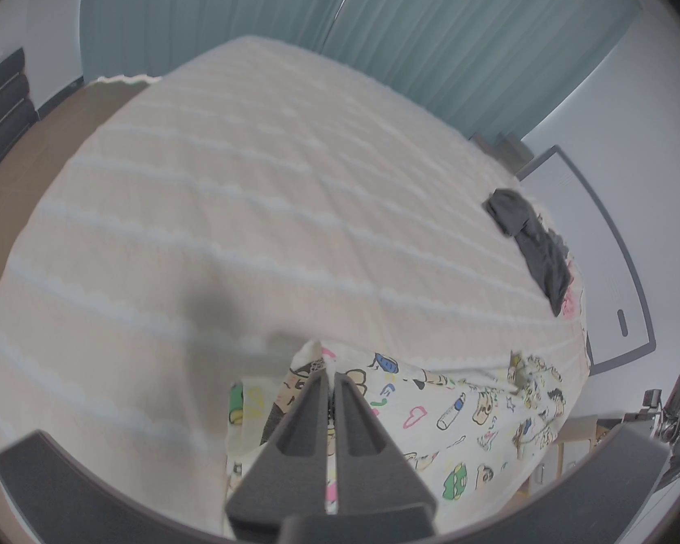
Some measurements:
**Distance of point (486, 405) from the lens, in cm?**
18.0

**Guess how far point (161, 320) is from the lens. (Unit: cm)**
13.3

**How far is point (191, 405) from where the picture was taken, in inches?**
4.6

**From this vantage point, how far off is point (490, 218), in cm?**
54.4

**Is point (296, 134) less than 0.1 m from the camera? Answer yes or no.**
no

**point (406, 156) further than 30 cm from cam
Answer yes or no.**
yes

